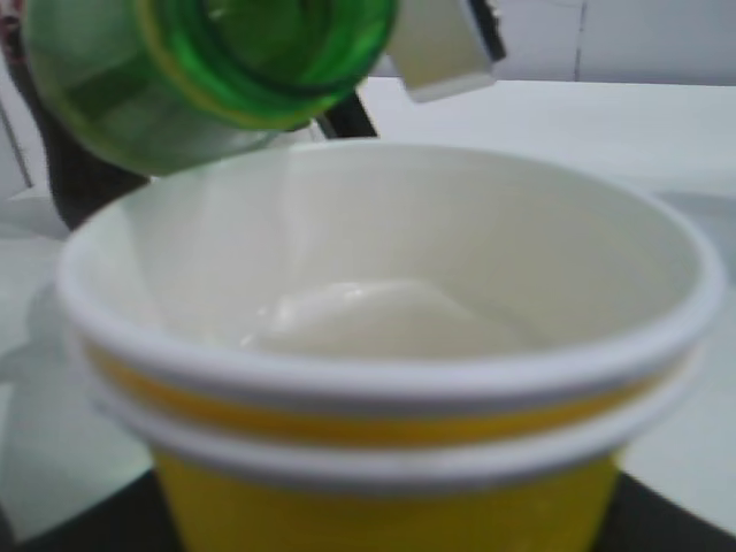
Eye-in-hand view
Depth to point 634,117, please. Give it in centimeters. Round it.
Somewhere near 52 cm.
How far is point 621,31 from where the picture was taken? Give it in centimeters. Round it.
It's roughly 61 cm from the lens.
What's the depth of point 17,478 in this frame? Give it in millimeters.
Close to 203 mm.
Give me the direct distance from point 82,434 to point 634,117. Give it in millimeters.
It comes to 500 mm.
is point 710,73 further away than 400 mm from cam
yes
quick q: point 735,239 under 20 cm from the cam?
no
